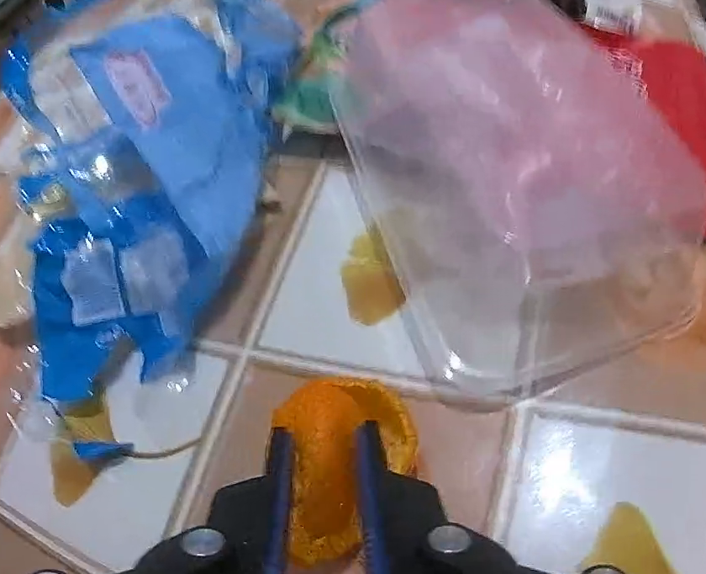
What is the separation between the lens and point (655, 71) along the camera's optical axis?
215mm

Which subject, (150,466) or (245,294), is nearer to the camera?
(150,466)

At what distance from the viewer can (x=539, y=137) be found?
144 millimetres

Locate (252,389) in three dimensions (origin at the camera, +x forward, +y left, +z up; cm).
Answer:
(17.9, 3.5, -3.6)

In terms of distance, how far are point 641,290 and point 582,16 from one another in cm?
18.3

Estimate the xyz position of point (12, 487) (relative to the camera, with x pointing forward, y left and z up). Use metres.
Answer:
(0.174, 0.145, -0.084)

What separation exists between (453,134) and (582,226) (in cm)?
4.6

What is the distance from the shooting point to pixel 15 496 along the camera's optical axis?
0.171 metres

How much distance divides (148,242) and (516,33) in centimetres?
16.2

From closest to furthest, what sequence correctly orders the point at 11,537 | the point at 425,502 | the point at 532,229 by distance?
1. the point at 425,502
2. the point at 532,229
3. the point at 11,537

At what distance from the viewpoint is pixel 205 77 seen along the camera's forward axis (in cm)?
19.6

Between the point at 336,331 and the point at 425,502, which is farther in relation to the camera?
the point at 336,331

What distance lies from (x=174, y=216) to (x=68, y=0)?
152.6 centimetres

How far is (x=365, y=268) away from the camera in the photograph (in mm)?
197

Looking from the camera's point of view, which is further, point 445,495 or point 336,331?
point 336,331

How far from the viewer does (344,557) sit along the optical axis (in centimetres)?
14.0

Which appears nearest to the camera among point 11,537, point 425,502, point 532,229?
point 425,502

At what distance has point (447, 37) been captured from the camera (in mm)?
169

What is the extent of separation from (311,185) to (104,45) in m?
0.113

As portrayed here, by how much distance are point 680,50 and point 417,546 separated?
0.276 metres

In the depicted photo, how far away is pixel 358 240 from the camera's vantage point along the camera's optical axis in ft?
0.675

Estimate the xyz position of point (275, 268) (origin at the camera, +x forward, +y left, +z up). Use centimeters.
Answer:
(20.7, 3.1, 0.8)

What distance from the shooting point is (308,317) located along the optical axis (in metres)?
0.190
